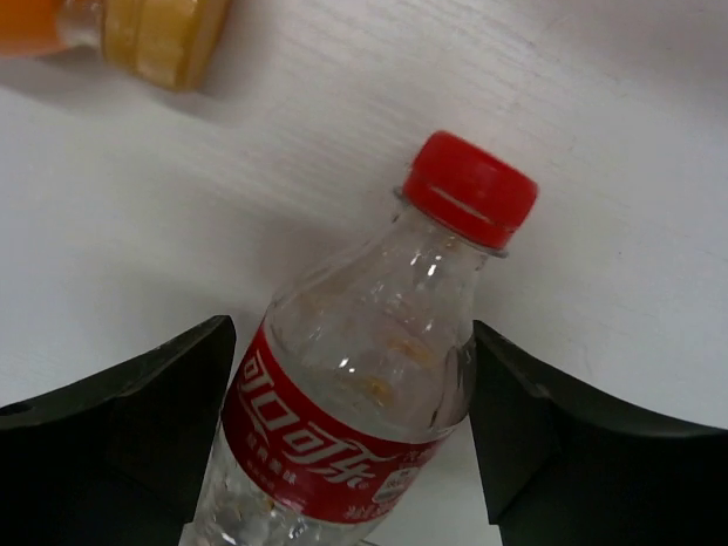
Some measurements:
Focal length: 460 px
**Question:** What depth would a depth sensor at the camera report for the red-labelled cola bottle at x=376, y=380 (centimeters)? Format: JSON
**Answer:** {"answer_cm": 10.5}

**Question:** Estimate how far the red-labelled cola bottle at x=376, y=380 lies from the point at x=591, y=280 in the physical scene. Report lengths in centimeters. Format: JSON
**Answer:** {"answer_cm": 8.4}

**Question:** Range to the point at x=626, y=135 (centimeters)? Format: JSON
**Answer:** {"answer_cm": 13.0}

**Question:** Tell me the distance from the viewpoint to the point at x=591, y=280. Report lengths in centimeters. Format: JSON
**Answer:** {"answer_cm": 14.6}

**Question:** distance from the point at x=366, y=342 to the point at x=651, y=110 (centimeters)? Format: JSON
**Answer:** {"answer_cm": 10.3}

